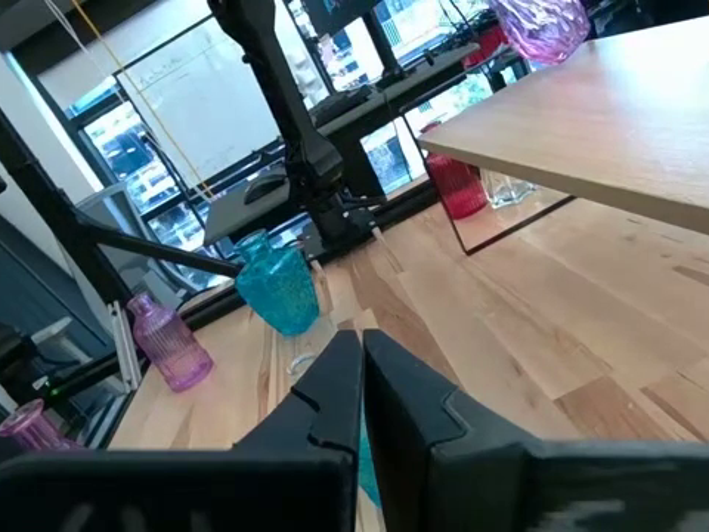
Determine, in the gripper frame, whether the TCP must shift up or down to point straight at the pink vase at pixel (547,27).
up
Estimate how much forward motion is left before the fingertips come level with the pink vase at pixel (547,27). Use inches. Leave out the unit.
14.6
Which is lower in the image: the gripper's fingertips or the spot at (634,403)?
the spot at (634,403)
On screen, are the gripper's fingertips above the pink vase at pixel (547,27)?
no
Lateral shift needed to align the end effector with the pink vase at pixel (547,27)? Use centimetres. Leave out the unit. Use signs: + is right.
+19.3
